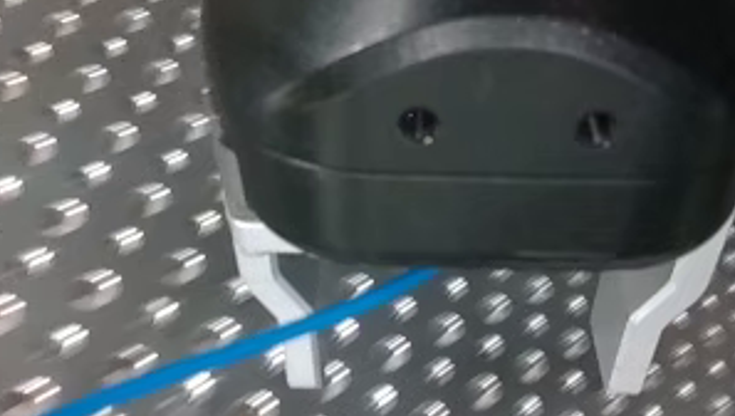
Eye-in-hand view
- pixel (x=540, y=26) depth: 7.7 centimeters
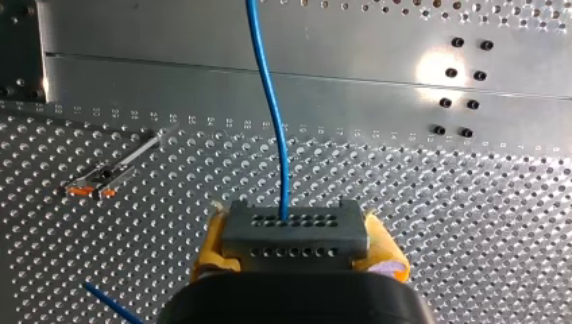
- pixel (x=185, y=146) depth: 44.4 centimeters
